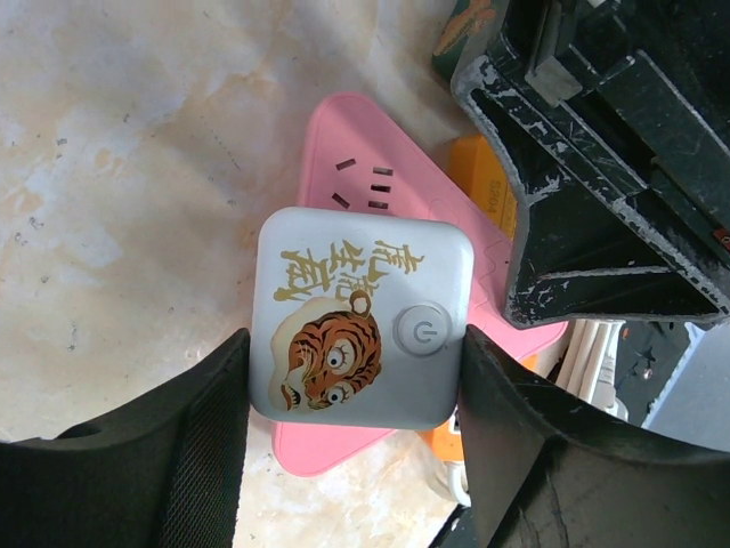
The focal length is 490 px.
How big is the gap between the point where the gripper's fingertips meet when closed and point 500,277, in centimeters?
7.9

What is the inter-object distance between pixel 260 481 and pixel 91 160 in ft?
0.497

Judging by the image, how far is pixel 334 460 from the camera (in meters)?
0.221

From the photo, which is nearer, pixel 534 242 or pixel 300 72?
pixel 534 242

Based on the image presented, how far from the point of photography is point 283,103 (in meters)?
0.196

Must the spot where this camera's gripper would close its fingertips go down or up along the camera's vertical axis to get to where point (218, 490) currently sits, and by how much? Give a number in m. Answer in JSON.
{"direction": "down", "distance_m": 0.027}

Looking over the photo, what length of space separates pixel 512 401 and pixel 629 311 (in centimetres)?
8.8

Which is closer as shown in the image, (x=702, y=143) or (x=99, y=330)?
(x=702, y=143)

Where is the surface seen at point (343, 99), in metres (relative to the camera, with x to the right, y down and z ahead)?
(-0.008, -0.063, 0.179)

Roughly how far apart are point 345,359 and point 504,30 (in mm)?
84

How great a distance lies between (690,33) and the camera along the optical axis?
99 mm

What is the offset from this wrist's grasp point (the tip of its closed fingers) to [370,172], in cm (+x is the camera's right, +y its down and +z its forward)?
(0.4, -5.7, 3.5)

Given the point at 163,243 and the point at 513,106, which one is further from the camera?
the point at 163,243

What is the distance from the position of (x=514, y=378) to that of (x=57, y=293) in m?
0.152

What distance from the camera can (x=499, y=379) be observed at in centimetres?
10.4

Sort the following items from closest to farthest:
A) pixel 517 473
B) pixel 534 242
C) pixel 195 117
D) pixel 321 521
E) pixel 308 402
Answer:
pixel 517 473, pixel 308 402, pixel 534 242, pixel 195 117, pixel 321 521

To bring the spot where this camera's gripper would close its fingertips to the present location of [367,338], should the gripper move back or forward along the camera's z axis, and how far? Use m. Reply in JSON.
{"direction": "back", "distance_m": 0.020}

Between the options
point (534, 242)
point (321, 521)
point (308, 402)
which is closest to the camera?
point (308, 402)

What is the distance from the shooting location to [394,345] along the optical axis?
13.2cm

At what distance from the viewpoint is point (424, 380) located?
0.134m

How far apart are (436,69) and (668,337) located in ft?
0.961

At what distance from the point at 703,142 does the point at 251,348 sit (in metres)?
0.110

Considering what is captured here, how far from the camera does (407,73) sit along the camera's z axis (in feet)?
0.738

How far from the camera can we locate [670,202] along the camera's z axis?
0.115 m

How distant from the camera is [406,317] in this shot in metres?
0.129

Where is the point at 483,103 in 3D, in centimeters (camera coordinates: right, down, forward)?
(2.6, -3.7, 10.8)

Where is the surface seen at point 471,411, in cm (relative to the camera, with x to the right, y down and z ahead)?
(2.7, 3.5, 12.4)
